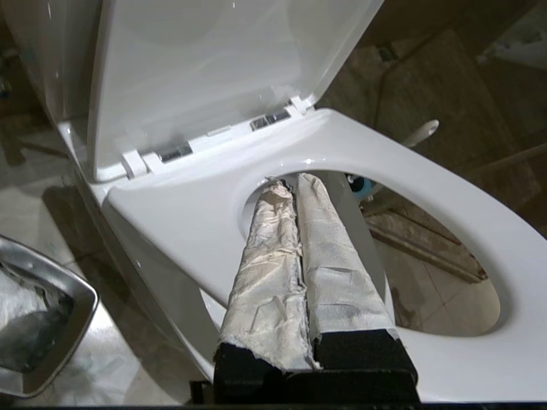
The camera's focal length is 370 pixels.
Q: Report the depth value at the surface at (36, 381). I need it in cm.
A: Roughly 47.1 cm
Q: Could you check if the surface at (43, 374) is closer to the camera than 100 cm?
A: Yes
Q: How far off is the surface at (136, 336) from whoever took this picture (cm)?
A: Roughly 81.3 cm
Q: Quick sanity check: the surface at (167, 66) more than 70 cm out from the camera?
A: No
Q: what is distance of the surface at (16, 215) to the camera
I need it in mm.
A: Roughly 780 mm
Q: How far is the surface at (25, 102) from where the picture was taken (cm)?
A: Roughly 81.3 cm
